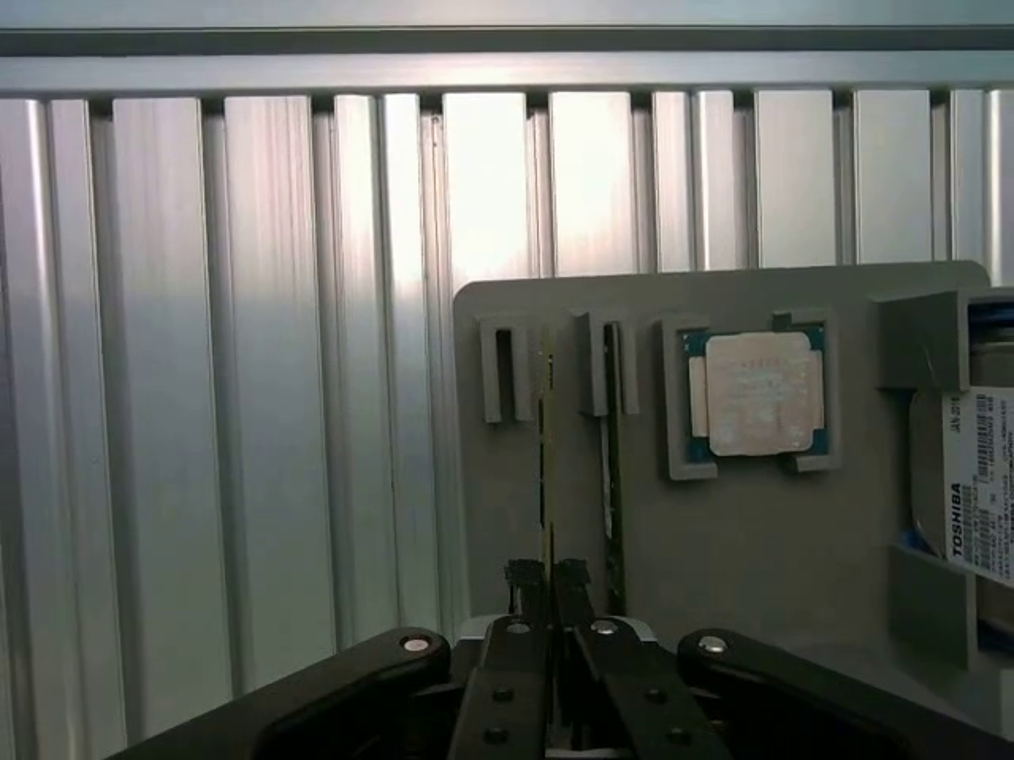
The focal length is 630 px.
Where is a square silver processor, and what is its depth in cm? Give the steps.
Pixel: (754, 380)
Endpoints: (691, 394), (823, 394)
Apparent size = 823 - 691 = 132 px
Real size: about 4.8 cm
Distance from the camera = focal length * real size / apparent size = 630 * 4.8 / 132 = 22.9 cm
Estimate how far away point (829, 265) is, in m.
0.240
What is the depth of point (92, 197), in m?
0.225
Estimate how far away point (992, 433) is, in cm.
19.2
